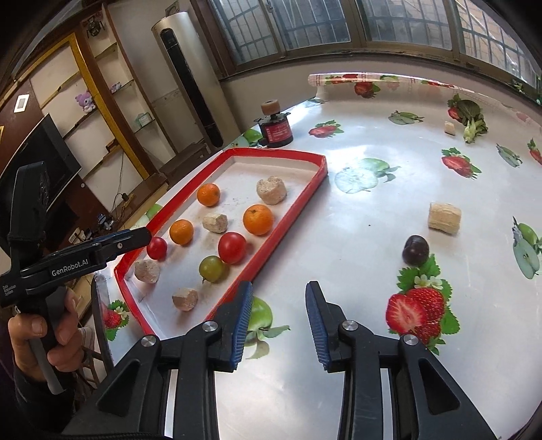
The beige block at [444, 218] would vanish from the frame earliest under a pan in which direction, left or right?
left
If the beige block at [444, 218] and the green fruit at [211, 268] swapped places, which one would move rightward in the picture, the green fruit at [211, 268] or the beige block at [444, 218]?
the green fruit
